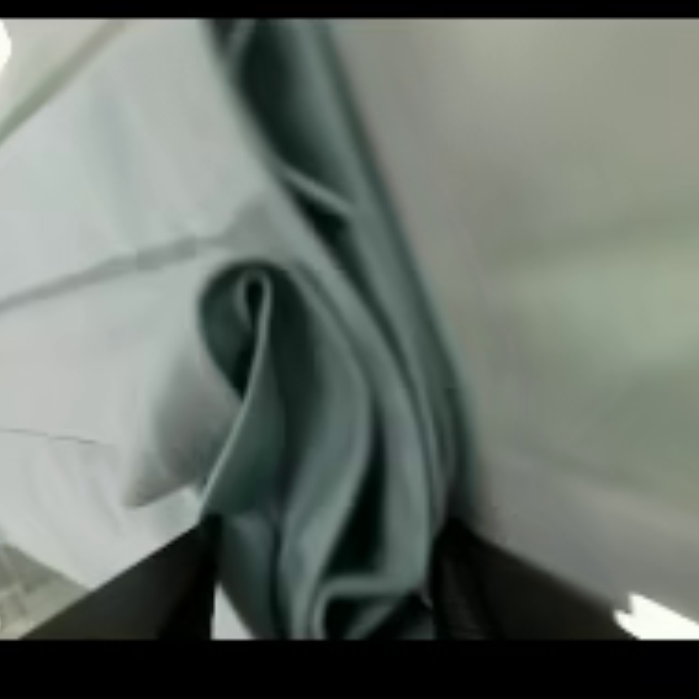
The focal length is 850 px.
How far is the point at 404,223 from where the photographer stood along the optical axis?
15.0 centimetres

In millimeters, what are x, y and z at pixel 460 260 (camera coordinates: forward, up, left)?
(144, 15, -19)

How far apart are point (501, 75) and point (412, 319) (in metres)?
0.047

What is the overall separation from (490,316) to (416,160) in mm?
29

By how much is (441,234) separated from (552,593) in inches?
2.57

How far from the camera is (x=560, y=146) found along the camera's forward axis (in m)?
0.122

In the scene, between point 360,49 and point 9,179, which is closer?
point 360,49

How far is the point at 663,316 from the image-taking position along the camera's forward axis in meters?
0.121

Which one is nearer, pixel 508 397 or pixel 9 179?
pixel 508 397

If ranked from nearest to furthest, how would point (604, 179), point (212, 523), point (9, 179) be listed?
point (604, 179) → point (212, 523) → point (9, 179)

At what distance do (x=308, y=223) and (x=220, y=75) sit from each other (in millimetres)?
34

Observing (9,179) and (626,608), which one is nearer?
(626,608)

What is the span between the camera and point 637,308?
124mm

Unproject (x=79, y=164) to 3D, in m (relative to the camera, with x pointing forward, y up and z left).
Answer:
(0.225, 0.049, 0.072)

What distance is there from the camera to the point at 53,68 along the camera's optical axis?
0.702 feet

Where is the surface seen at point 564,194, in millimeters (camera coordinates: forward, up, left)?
(125, 22, -31)

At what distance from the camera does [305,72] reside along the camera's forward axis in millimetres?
150

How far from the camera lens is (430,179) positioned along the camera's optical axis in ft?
0.465

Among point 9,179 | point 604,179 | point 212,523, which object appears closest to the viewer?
point 604,179

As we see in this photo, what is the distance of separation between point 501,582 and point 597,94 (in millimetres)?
87

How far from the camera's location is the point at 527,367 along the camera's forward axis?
0.471ft

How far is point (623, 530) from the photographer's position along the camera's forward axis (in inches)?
5.64

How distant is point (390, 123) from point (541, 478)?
0.221ft
